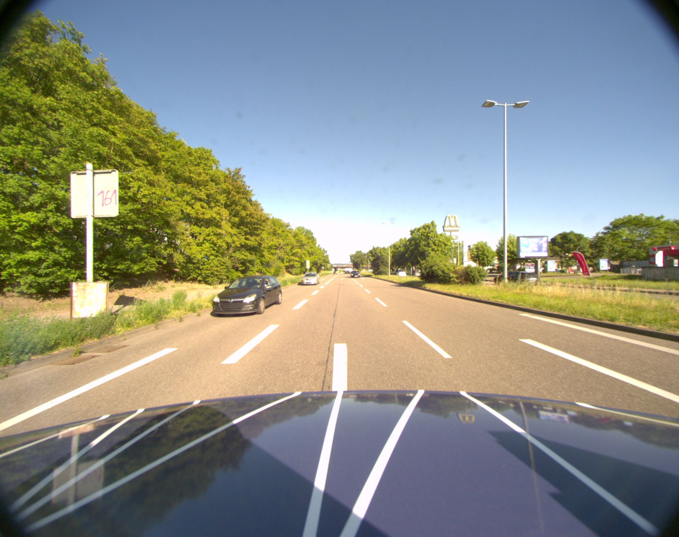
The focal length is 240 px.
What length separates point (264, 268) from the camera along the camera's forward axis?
33993 mm

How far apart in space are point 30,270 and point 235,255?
1556 cm

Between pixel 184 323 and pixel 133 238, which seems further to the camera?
pixel 133 238

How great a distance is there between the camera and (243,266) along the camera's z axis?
80.6 feet

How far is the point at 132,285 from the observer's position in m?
13.2

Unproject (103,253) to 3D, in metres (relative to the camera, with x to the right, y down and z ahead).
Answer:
(-11.84, -0.87, 11.87)

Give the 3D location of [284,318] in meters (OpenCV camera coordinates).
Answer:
(-2.05, 1.72, 8.60)

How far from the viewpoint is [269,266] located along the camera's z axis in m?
37.8

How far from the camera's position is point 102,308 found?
6.00m

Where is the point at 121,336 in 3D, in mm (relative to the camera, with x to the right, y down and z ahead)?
(-5516, 1629, 5997)

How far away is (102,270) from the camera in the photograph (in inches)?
400

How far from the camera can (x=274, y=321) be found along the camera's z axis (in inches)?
326

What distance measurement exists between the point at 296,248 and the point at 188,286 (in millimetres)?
38683

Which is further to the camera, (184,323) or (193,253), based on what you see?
(193,253)

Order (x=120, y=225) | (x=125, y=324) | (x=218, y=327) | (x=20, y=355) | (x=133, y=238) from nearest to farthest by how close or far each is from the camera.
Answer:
(x=20, y=355)
(x=125, y=324)
(x=218, y=327)
(x=120, y=225)
(x=133, y=238)

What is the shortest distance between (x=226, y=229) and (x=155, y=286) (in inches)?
255

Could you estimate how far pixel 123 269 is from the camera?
11.1 metres

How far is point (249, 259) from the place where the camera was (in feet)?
79.7

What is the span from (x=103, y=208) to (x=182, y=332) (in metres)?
3.76

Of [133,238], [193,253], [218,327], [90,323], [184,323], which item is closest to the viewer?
[90,323]

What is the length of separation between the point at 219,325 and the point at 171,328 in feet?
4.44

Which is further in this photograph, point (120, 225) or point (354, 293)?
point (354, 293)

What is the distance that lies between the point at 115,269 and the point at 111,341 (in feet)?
24.2
